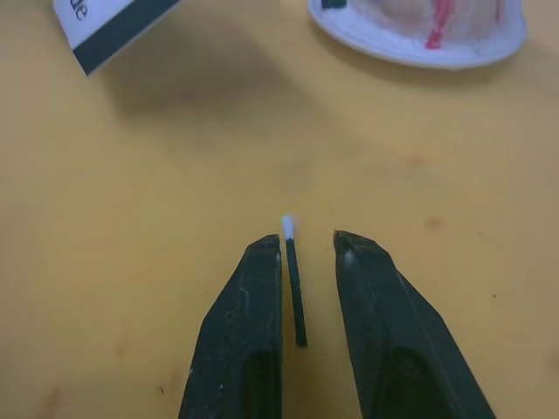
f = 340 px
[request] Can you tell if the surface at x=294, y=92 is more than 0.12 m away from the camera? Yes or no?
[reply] Yes
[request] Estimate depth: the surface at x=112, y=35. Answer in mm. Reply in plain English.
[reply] From where the picture was taken, the surface at x=112, y=35 is about 124 mm away.
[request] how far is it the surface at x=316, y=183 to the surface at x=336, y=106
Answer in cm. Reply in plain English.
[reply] Measured point to point, the surface at x=316, y=183 and the surface at x=336, y=106 are 4.9 cm apart.
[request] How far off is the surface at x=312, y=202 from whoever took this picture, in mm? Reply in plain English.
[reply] Seen from the camera, the surface at x=312, y=202 lies at a depth of 129 mm.
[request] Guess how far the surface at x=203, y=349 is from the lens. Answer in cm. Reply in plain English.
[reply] The surface at x=203, y=349 has a depth from the camera of 6.2 cm.
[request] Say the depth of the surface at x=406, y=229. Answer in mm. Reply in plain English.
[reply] The camera is separated from the surface at x=406, y=229 by 124 mm.
